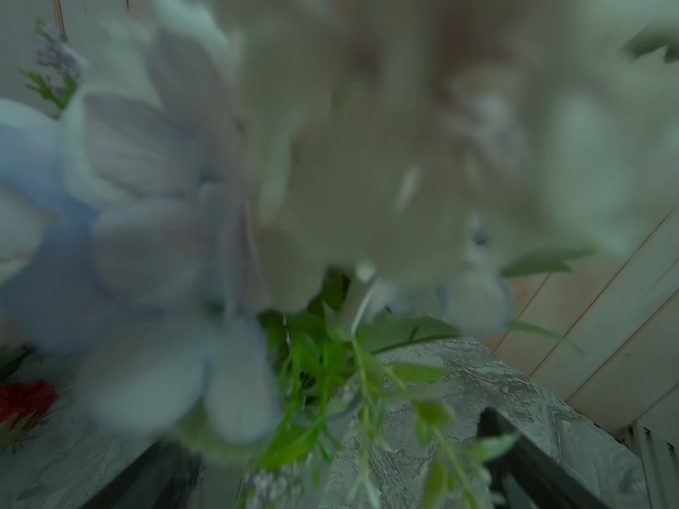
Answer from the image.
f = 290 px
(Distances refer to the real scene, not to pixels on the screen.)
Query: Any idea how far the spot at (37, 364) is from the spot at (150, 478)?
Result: My estimate is 0.335 m.
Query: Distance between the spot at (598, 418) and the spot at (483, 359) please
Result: Estimated: 0.237 m.
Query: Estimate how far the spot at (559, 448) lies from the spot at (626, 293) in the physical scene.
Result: Just about 0.257 m.
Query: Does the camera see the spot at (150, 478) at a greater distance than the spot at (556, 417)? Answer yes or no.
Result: No.
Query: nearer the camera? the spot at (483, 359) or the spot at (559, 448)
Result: Pretty sure it's the spot at (559, 448).
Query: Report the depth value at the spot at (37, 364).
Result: It's about 0.279 m away.
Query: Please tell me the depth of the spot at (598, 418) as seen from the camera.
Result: The spot at (598, 418) sits about 0.499 m away.
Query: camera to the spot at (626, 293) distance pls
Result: About 0.453 m.
